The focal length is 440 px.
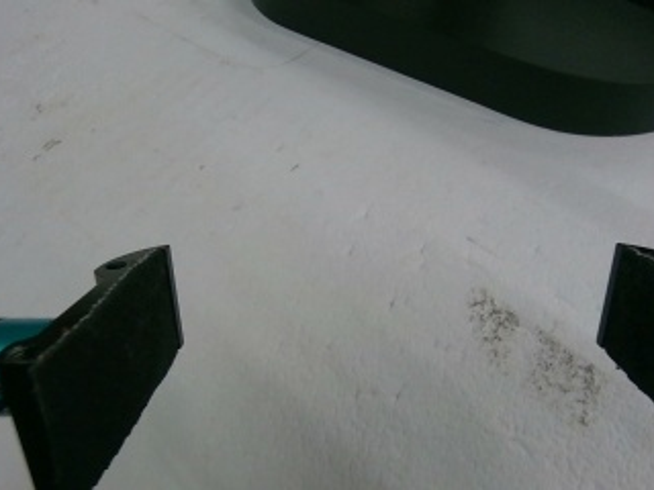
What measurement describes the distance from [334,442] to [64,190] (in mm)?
165

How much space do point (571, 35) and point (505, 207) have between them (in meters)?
0.13

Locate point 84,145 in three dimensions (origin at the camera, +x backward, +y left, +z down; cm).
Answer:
(-22.2, 12.0, -4.9)

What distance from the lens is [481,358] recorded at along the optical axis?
5.91 inches

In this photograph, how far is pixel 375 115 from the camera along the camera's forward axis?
8.64 inches

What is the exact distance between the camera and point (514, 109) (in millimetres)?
208

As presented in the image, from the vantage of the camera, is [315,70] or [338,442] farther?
[315,70]

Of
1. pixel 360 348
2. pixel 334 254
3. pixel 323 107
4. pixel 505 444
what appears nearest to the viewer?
pixel 505 444

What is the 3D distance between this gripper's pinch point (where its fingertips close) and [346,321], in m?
0.05

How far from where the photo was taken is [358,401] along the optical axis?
146 millimetres

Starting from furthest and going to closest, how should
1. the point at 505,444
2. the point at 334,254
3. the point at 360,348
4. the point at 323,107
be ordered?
the point at 323,107 > the point at 334,254 > the point at 360,348 > the point at 505,444

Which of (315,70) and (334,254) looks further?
(315,70)

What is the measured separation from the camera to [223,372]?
15.5 cm

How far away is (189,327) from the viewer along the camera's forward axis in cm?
16.4

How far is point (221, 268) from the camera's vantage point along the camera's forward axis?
0.18m

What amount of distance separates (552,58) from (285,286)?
190mm

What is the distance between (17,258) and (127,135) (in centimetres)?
7.6

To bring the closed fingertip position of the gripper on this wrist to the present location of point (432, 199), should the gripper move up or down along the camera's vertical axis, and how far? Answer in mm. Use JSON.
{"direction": "up", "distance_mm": 28}

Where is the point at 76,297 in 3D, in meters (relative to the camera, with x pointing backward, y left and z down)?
(-0.176, 0.098, 0.020)

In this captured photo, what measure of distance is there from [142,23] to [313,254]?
0.21m

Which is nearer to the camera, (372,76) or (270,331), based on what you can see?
(270,331)

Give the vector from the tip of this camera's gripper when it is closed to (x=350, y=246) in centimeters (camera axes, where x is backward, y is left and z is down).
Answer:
(-6.7, 0.3, -0.8)

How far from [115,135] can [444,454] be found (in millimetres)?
206

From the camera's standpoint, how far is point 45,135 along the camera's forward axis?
9.01 inches

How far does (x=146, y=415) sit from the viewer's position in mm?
148

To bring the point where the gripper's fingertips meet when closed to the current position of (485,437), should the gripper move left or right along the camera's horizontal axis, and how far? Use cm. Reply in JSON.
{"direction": "right", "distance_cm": 3.7}

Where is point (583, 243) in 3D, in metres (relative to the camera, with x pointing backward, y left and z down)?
(-0.172, -0.101, 0.000)
